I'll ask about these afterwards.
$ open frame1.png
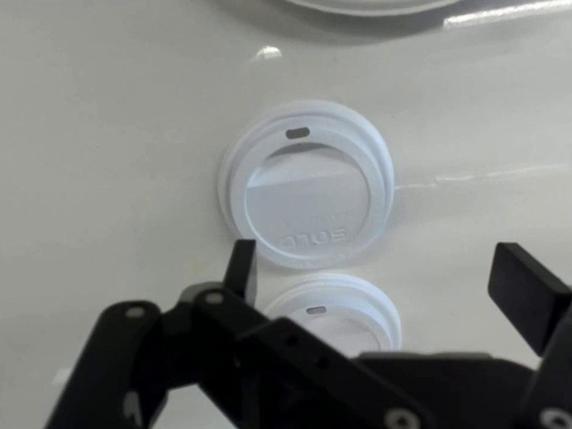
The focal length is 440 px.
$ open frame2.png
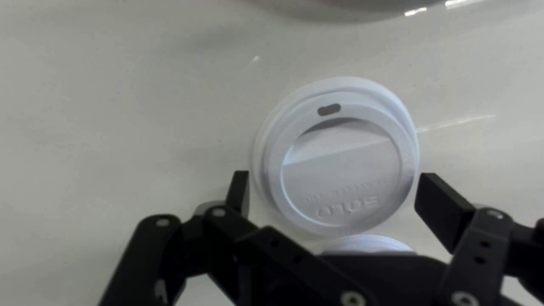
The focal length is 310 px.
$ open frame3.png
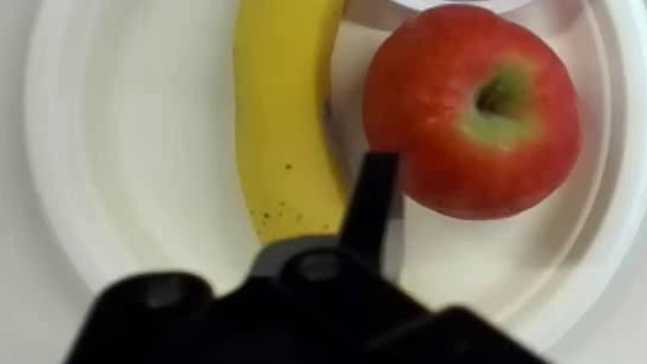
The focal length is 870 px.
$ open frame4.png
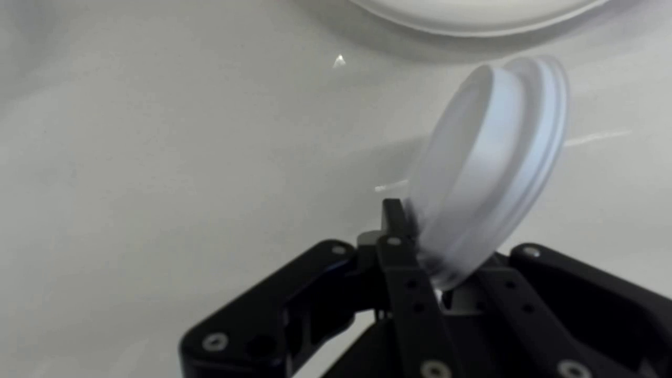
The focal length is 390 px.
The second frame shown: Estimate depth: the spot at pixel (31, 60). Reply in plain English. The spot at pixel (31, 60) lies at roughly 6.3 inches from the camera.
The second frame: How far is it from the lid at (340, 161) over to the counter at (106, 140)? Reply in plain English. The counter at (106, 140) lies at a distance from the lid at (340, 161) of about 5.1 inches.
